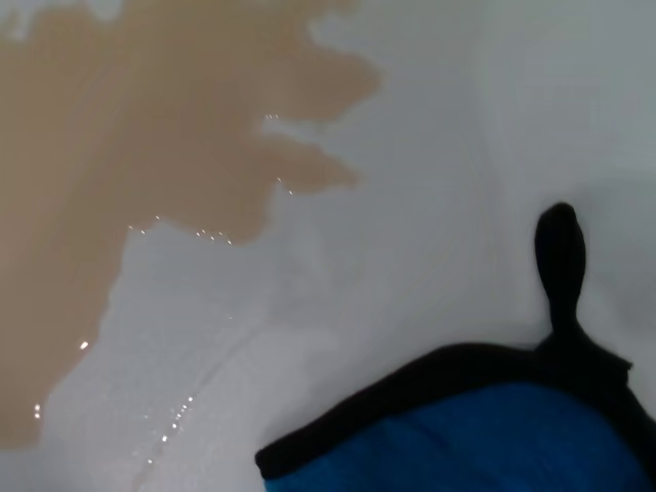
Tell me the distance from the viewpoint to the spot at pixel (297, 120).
22.7cm
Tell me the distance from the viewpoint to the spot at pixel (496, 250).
22.1cm
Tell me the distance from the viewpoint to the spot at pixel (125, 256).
23.4cm
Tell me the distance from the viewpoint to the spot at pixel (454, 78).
22.3cm
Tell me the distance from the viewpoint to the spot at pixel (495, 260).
22.1cm
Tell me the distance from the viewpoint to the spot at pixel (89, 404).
23.5cm
